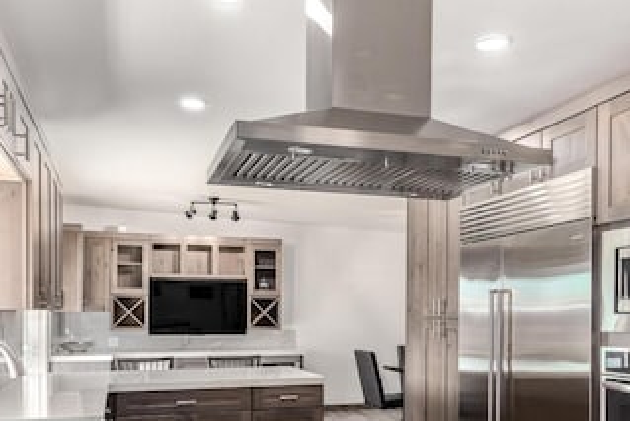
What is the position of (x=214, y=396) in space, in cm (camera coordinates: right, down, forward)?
(-59, 110, 373)

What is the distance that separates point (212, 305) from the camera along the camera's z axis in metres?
7.24

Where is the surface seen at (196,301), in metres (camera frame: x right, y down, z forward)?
(-1.32, 1.03, 7.20)

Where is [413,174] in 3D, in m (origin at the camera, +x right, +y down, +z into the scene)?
(0.29, -0.10, 1.92)

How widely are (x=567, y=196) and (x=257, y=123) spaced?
216cm

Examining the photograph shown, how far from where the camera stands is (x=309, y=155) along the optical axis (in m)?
1.66

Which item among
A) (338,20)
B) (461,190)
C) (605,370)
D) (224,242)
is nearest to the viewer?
(338,20)

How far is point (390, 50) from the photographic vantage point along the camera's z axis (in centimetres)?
174

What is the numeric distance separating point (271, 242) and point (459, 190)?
5544mm

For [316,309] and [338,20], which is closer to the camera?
[338,20]

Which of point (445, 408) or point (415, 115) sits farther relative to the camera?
point (445, 408)

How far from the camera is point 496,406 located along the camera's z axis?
3.45 metres

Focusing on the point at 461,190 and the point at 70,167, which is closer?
the point at 461,190

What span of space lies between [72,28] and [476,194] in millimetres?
2413

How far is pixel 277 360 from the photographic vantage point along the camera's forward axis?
286 inches

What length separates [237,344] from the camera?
742cm

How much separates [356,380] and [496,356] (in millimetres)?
4830

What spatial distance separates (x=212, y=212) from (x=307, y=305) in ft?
6.21

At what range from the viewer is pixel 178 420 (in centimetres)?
365

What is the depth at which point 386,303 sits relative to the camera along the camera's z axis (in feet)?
27.6

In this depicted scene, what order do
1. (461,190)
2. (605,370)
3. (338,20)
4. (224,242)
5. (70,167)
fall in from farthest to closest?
(224,242) > (70,167) > (605,370) > (461,190) > (338,20)

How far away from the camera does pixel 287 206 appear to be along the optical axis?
6818 millimetres

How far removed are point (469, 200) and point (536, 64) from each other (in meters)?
1.28
